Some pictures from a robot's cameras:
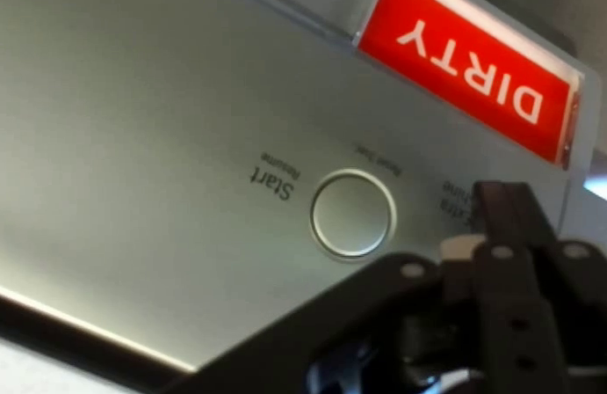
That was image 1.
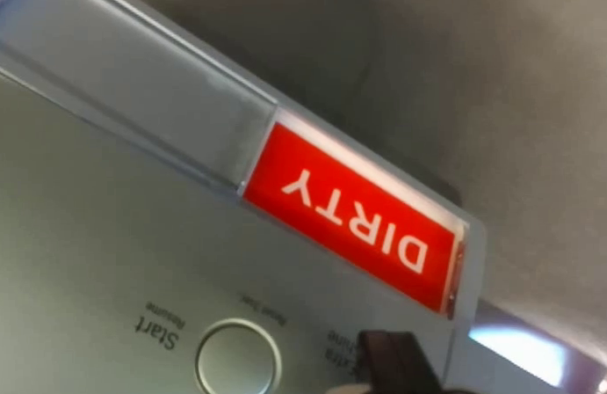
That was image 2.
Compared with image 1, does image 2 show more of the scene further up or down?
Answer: up
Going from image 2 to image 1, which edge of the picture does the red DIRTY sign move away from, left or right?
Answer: left
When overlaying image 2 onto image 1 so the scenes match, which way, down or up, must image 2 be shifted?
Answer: up
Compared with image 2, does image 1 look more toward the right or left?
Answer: left
